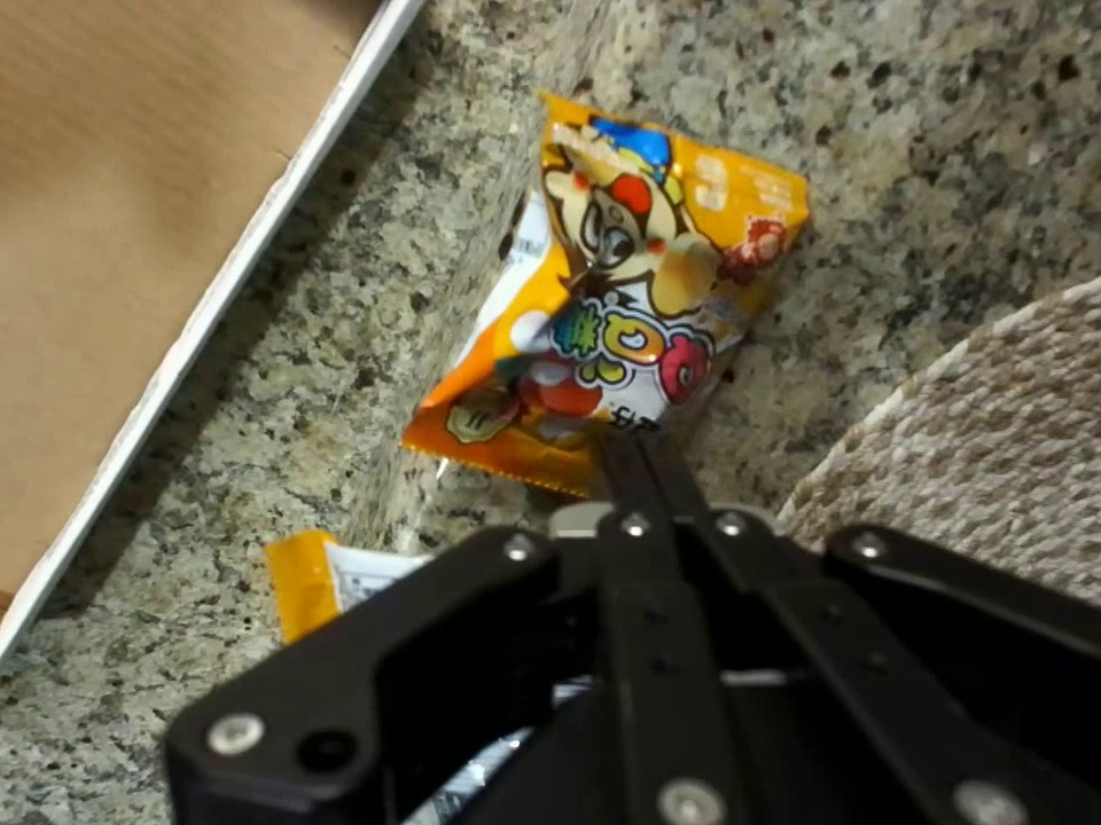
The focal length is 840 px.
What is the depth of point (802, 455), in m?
0.285
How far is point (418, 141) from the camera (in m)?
0.336
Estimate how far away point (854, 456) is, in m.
0.285
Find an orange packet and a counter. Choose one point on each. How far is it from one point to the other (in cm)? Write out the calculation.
Orange packet: pixel (630, 288), depth ≈ 22.9 cm
Counter: pixel (1013, 125), depth ≈ 26.0 cm
Difference in the image plane ≈ 13.5 cm
Depth difference = 26.0 - 22.9 = 3.1 cm
Distance = √(difference in the image plane² + depth difference²) = √(13.5² + 3.1²) = 13.9 cm
